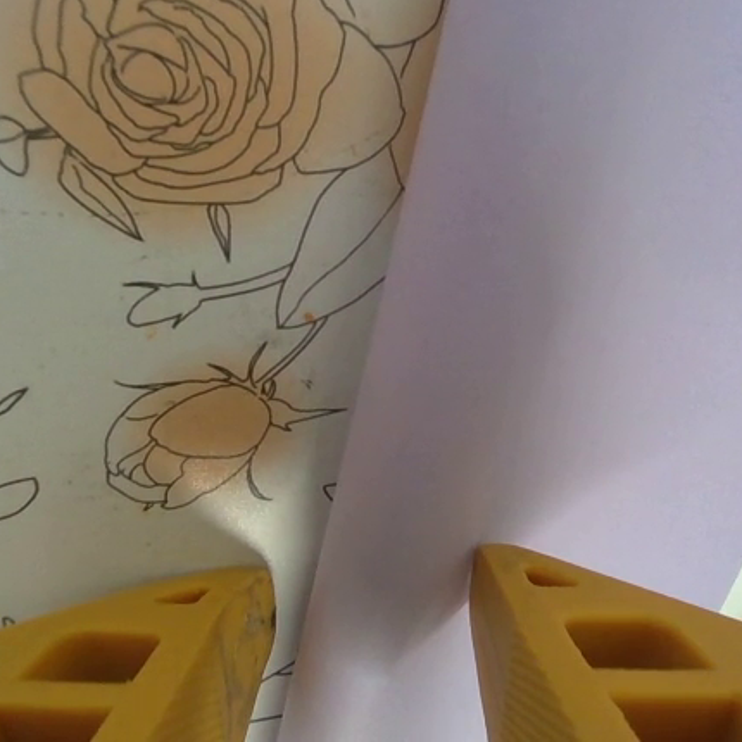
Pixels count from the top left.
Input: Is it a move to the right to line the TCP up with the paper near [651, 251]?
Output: yes
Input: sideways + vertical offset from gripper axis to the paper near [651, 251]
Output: Right: 3.6 centimetres, then up: 4.4 centimetres.
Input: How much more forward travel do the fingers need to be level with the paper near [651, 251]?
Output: About 1.2 centimetres.
